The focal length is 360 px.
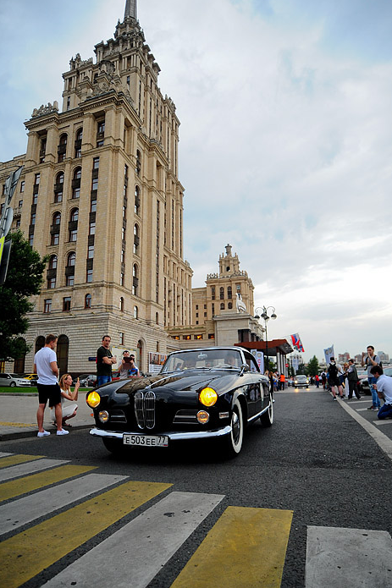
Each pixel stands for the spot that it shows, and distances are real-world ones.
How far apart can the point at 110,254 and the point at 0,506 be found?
40444mm

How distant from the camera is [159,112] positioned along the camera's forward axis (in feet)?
249

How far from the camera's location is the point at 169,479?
11.3ft

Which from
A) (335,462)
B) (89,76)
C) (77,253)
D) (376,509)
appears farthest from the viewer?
(89,76)

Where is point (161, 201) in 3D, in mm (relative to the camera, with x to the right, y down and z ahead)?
(-5648, -14916, 57828)

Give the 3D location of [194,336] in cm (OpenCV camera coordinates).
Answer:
(-36, 770, 6539)

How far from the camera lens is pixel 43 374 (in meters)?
6.47

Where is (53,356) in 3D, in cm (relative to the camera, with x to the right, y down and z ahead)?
(-261, 115, 653)

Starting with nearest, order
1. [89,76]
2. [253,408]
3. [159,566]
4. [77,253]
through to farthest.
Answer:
[159,566] → [253,408] → [77,253] → [89,76]

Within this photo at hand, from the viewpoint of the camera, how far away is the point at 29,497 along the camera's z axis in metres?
2.95

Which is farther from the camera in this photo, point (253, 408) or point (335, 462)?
point (253, 408)

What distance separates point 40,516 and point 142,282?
4659 centimetres

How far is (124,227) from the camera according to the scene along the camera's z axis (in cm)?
4512

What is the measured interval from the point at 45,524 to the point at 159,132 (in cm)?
8123

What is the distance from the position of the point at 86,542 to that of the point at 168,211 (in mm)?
73736

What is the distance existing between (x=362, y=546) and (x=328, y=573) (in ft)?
1.30

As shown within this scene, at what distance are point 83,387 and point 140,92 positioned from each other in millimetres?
53618

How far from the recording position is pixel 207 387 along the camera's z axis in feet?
13.0

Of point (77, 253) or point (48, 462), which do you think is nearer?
point (48, 462)

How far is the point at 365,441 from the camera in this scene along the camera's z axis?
550 cm

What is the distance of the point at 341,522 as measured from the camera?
2.40 m

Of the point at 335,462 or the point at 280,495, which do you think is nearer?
the point at 280,495

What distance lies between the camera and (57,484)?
3.31 metres
